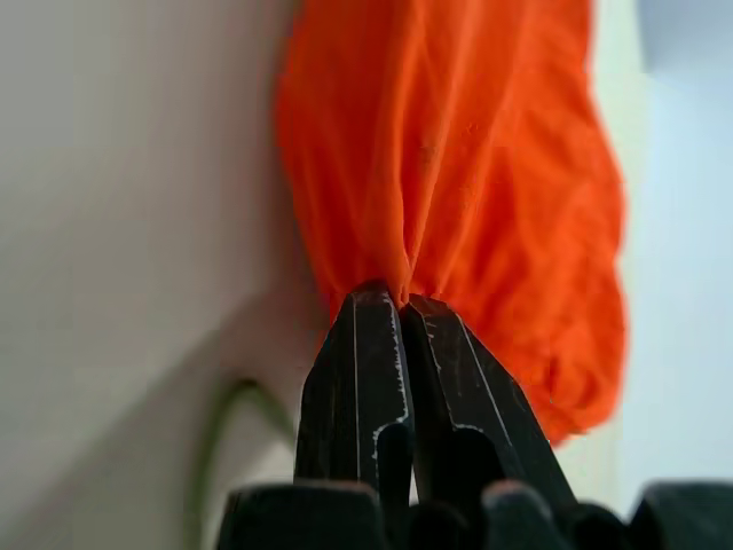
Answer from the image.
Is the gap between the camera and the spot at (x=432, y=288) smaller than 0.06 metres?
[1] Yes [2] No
2

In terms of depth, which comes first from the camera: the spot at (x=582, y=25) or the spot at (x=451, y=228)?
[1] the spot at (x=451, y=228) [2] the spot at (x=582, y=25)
1

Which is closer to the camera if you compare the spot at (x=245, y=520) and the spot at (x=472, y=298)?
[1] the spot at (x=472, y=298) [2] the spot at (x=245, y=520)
2

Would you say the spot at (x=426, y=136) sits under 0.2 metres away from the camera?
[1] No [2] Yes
2

